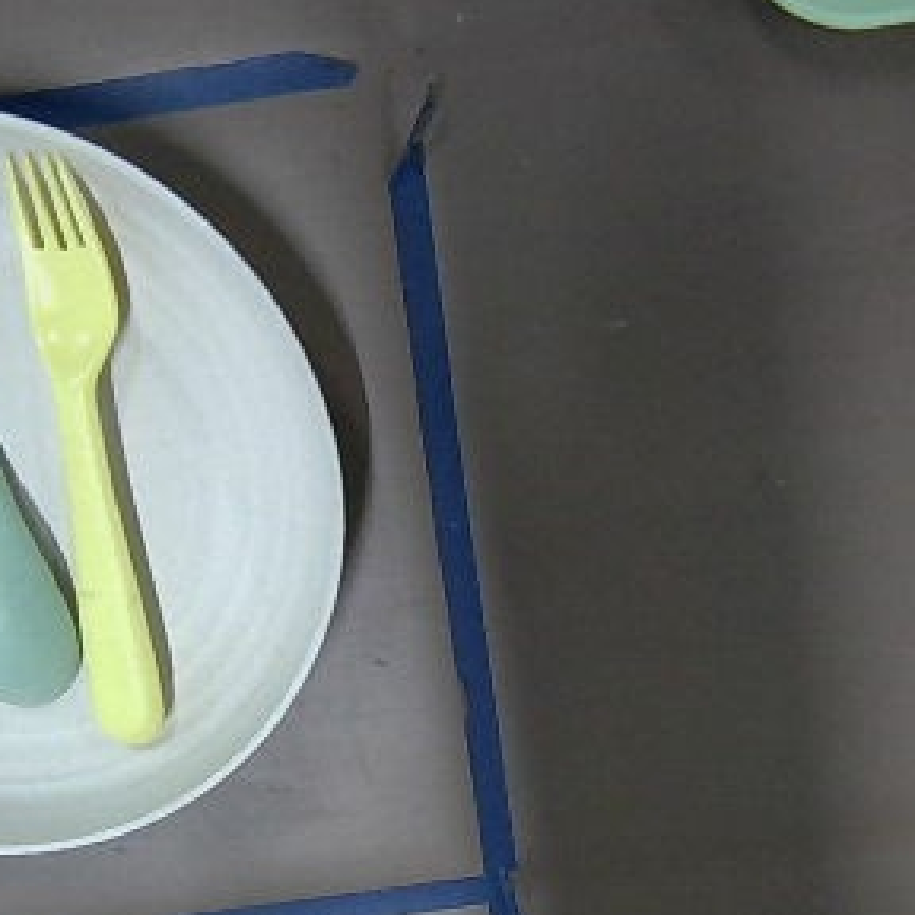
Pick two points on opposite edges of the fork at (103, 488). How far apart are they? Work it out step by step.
Physical size: about 16.1 cm
Edge pixels: (50, 154), (143, 740)
Apparent size = sqrt((143 - 50)^2 + (740 - 154)^2) = 593 px
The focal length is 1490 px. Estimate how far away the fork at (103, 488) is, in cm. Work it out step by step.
Distance from the camera = focal length * physical size / apparent size = 1490 * 16.1 / 593 = 40.5 cm
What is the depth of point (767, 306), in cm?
40.5
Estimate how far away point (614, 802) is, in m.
0.455
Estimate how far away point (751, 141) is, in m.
0.390
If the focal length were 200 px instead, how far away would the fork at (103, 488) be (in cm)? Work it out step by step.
Distance from the camera = focal length * physical size / apparent size = 200 * 16.1 / 593 = 5.4 cm
